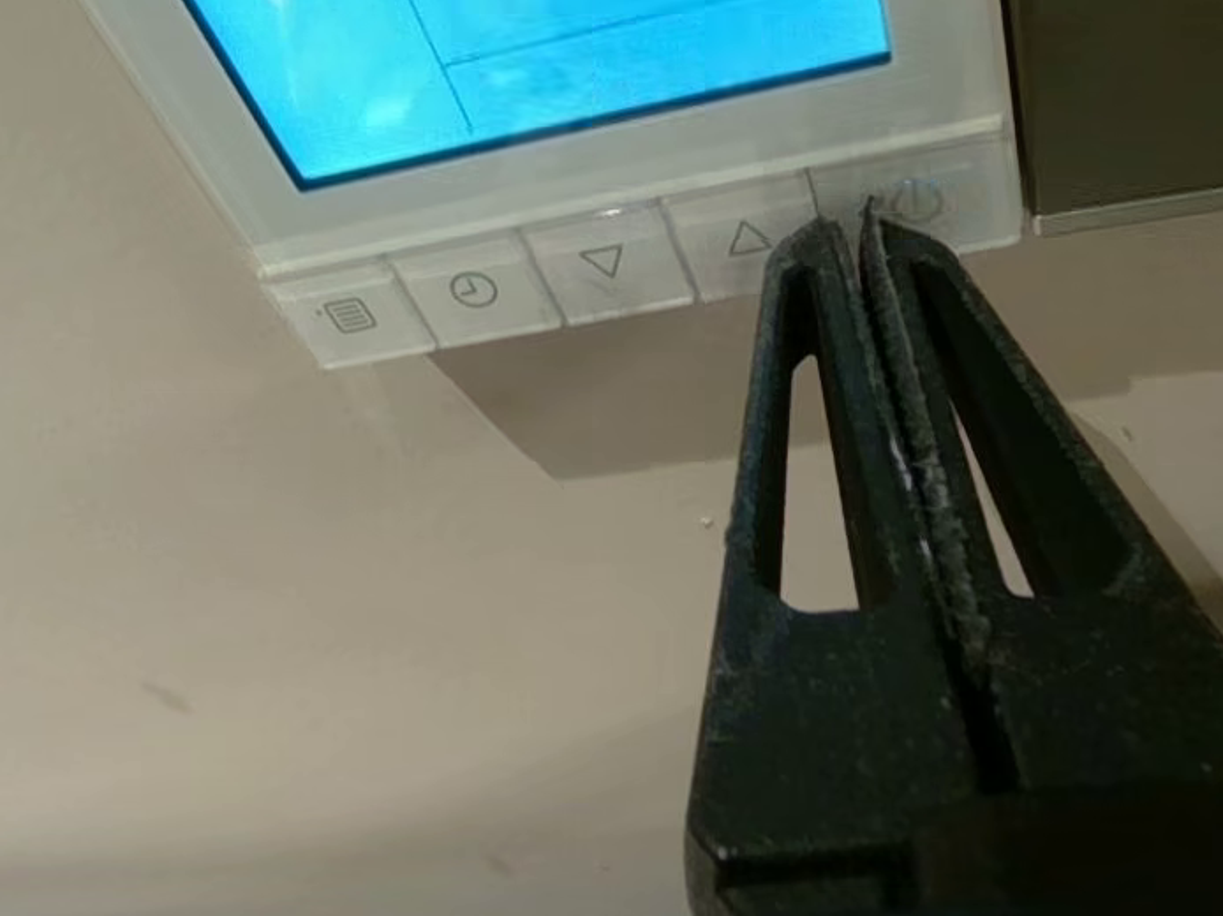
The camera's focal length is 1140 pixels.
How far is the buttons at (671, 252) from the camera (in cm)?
12.7
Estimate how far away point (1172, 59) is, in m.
0.109
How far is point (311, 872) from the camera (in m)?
0.272
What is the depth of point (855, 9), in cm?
10.6
